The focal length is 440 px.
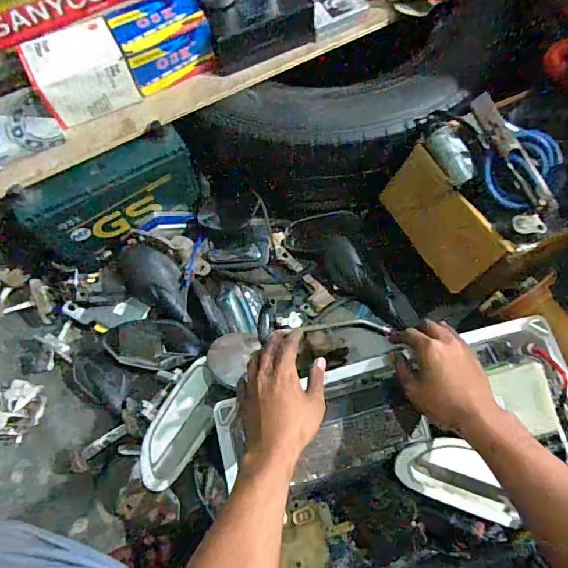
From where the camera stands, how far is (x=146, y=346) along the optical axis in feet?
2.241

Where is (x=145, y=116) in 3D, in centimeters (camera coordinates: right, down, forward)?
(-18.0, -21.8, 59.9)

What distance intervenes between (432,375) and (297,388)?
0.476 feet

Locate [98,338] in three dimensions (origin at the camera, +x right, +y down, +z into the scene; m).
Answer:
(-0.286, 0.086, 0.693)

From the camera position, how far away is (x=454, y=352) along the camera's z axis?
1.498ft

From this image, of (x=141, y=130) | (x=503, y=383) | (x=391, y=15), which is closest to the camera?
(x=503, y=383)

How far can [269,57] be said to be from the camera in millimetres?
639

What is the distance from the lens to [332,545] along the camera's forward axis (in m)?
0.488

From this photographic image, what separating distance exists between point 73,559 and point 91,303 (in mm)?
451

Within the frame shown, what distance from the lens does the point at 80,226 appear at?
654 millimetres

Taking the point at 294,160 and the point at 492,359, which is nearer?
the point at 492,359

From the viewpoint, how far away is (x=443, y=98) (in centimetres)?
62.4

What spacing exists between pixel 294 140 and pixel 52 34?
32.5 cm

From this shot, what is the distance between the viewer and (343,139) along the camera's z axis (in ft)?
2.173

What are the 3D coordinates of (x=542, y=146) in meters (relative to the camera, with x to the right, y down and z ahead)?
(0.318, -0.167, 0.532)

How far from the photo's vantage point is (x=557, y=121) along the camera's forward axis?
0.599 metres

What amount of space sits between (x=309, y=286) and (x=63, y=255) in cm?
37.0

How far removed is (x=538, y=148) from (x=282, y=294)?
40.9 centimetres

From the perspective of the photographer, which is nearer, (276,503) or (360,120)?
(276,503)

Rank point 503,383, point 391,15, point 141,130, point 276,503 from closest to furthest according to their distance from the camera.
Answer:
point 276,503 < point 503,383 < point 141,130 < point 391,15

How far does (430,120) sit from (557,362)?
36.4 cm

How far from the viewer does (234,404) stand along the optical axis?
0.533 metres

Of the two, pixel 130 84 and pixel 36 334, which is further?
pixel 36 334
